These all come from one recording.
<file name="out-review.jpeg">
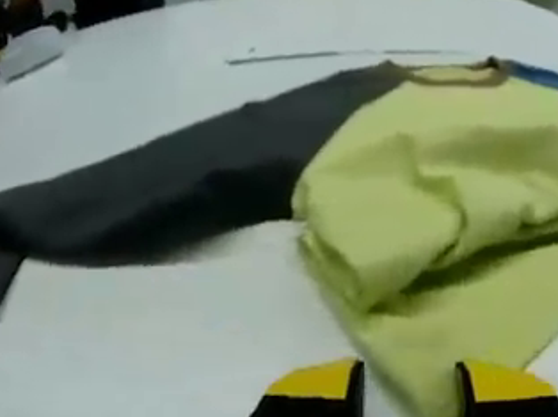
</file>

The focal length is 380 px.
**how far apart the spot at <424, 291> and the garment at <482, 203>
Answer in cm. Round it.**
Straight line: 5 cm.

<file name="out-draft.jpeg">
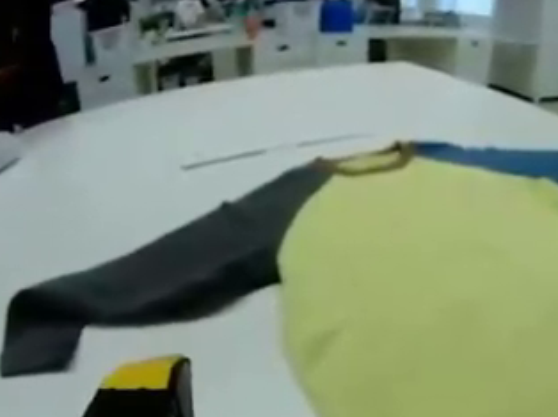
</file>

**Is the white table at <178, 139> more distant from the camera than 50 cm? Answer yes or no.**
yes

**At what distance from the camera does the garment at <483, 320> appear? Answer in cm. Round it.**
That's 24 cm.

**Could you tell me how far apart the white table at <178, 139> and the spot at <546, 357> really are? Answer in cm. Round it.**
About 61 cm.

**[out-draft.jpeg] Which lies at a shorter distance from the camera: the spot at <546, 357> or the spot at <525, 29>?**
The spot at <546, 357> is in front.

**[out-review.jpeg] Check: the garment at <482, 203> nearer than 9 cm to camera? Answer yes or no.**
no

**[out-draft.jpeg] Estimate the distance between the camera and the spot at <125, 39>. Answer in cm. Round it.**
Depth: 209 cm.

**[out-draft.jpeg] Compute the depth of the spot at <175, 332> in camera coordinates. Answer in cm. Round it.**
About 27 cm.

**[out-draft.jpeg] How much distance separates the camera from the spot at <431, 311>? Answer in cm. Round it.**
26 cm or so.

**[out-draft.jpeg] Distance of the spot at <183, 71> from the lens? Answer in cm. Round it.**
Around 437 cm.

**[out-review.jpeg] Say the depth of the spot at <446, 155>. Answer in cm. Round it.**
18 cm, roughly.

